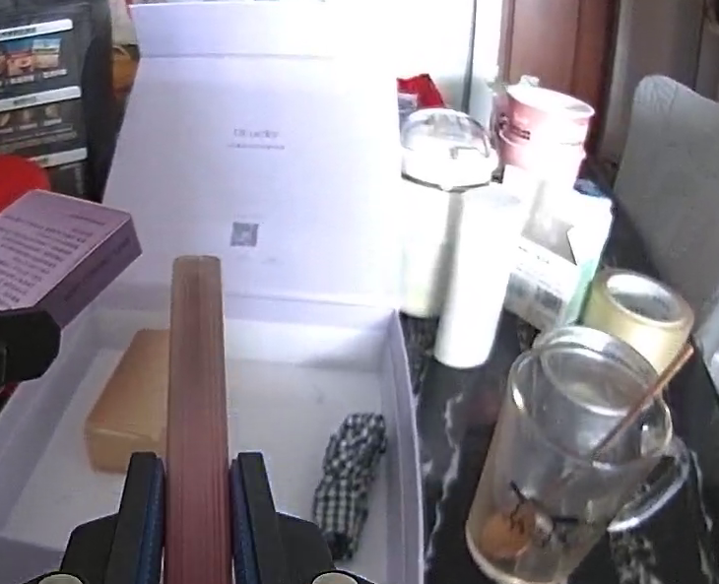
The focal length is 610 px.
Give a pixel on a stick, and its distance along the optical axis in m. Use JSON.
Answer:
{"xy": [644, 403], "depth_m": 0.279}

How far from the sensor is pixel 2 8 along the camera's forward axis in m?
0.356

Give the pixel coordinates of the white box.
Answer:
(392, 367)

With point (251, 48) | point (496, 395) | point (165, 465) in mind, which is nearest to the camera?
point (165, 465)

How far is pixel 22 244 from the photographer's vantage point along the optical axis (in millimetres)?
157

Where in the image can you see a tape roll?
(638,313)

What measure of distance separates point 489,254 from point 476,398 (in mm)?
103

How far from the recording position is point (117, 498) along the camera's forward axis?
1.018 feet

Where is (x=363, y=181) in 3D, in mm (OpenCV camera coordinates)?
(5, -81, 448)

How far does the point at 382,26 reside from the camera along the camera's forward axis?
1.547 ft

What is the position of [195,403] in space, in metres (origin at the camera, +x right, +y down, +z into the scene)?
(-0.035, 0.024, 0.125)

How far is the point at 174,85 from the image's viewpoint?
47.4 centimetres

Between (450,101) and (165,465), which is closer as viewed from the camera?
(165,465)

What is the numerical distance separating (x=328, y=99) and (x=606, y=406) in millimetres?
319

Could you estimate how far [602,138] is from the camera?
11.917 feet

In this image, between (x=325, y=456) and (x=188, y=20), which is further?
(x=188, y=20)

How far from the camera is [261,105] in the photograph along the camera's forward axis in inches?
18.48

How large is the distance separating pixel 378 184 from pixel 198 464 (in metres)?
0.355

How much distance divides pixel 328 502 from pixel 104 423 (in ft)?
0.430

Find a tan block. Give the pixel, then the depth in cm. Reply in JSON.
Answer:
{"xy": [126, 417], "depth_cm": 31.7}

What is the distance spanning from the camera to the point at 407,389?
0.349 m
